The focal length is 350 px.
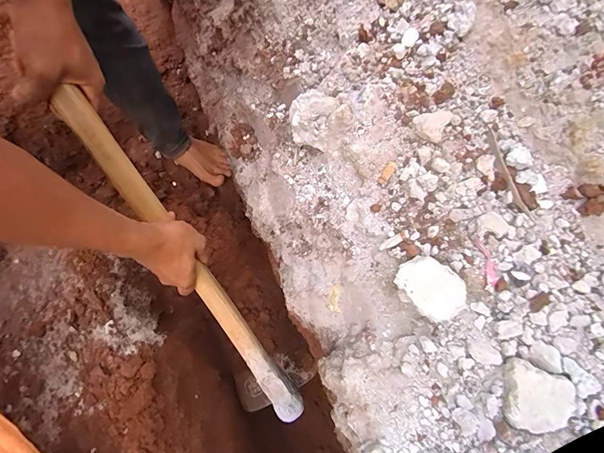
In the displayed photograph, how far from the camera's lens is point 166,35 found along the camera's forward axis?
3.285 ft

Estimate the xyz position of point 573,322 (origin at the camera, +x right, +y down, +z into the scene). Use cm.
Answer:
(24.1, 8.5, 30.9)

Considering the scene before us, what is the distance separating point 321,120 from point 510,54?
215mm

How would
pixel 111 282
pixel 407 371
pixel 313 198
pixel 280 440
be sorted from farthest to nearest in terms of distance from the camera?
pixel 280 440 > pixel 111 282 > pixel 313 198 > pixel 407 371

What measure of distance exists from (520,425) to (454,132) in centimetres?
28.5

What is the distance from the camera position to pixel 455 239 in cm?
36.6

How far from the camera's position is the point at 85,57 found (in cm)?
36.9

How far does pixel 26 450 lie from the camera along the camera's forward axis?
0.412m

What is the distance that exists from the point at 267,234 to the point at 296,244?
76mm

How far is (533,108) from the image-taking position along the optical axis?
0.362 metres

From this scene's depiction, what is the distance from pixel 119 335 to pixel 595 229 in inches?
24.37

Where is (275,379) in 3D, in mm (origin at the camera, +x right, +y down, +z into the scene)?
(-46, 262, 596)

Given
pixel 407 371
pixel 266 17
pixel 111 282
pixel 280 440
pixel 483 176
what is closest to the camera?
pixel 407 371

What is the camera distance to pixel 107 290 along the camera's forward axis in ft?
1.818

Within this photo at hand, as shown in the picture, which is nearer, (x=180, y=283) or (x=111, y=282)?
(x=180, y=283)

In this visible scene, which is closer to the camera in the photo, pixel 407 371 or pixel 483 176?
pixel 407 371

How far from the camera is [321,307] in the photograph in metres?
0.445

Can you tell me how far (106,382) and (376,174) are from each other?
48.2 centimetres

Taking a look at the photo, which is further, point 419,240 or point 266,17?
point 266,17

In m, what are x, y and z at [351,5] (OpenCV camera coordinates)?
(0.064, -0.288, 0.453)

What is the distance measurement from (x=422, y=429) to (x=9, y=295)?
2.116 ft

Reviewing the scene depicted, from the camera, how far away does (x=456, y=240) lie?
36.6cm

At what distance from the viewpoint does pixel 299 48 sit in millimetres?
479
